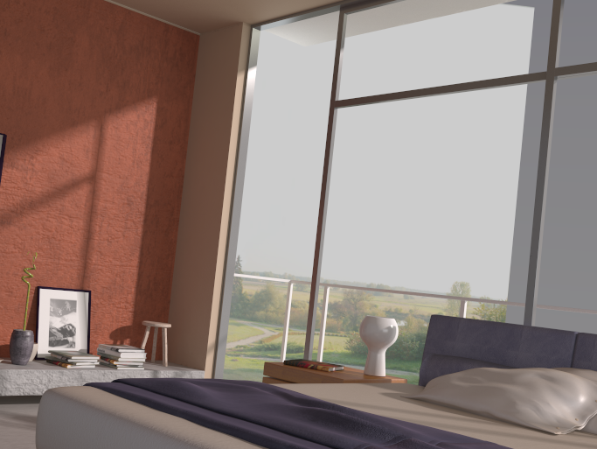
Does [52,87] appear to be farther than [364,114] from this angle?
No

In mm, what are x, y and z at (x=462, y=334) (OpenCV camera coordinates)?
(883, 595, 4239)

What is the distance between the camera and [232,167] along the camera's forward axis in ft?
21.0

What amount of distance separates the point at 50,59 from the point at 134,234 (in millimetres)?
1547

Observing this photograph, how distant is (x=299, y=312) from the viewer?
23.3 m

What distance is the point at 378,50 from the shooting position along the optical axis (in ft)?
79.0

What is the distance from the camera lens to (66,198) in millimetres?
5958

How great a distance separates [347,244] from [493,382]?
20139 mm

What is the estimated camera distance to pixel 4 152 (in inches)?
220

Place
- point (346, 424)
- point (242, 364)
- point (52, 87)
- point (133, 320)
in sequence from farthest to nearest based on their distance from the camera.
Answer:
1. point (242, 364)
2. point (133, 320)
3. point (52, 87)
4. point (346, 424)

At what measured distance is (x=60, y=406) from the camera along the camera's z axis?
264cm

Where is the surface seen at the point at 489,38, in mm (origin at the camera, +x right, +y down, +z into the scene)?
(5824, -5680, 24464)

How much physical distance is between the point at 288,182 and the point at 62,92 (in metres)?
17.7

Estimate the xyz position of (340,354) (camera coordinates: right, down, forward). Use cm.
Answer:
(125, 389, 2332)

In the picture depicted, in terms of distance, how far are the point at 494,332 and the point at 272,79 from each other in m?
20.3

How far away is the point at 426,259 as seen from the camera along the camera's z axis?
2378 cm

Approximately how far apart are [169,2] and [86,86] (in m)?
0.94

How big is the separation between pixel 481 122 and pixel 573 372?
21485 millimetres

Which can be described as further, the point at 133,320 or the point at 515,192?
the point at 515,192

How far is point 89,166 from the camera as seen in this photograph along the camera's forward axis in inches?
240

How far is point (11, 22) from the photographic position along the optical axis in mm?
5623

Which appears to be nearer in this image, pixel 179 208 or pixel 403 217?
pixel 179 208

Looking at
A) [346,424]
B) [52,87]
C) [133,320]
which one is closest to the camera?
[346,424]
